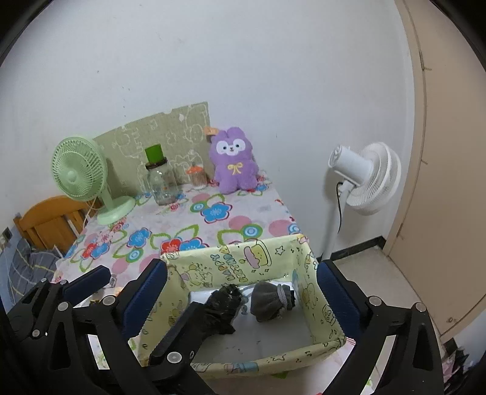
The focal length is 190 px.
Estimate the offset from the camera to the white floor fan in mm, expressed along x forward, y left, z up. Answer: (525, -452, 125)
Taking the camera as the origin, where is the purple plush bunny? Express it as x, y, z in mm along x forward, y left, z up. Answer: (544, 33, 170)
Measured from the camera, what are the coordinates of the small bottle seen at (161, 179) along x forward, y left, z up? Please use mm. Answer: (518, 239, 87)
